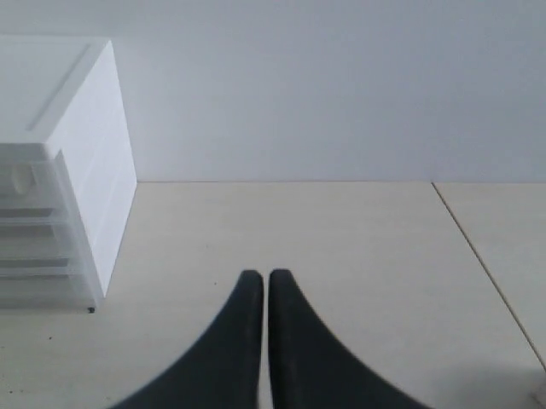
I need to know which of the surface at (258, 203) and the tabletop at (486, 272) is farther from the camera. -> The surface at (258, 203)
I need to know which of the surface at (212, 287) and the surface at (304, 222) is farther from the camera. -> The surface at (304, 222)
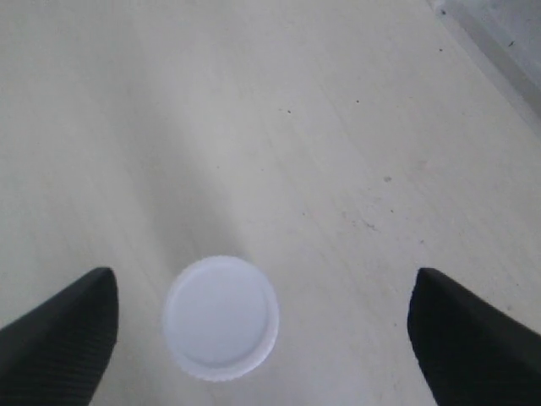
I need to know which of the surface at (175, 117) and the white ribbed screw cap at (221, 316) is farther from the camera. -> The surface at (175, 117)
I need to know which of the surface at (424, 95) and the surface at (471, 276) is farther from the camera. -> The surface at (424, 95)
